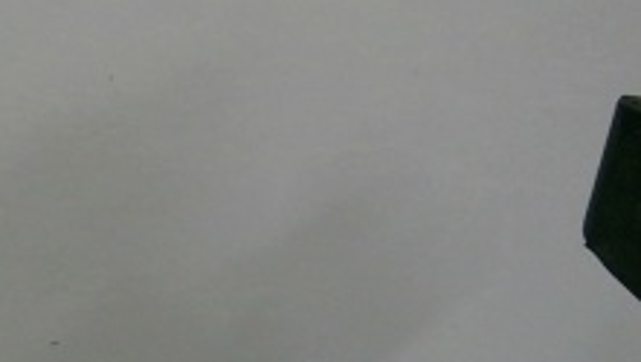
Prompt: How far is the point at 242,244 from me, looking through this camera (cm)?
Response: 17.6

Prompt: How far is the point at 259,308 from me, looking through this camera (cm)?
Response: 16.8

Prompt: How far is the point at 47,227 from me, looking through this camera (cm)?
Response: 16.8

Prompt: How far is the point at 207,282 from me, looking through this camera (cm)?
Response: 16.9

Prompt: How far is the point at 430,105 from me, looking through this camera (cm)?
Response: 21.3

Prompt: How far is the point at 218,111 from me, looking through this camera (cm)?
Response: 19.8

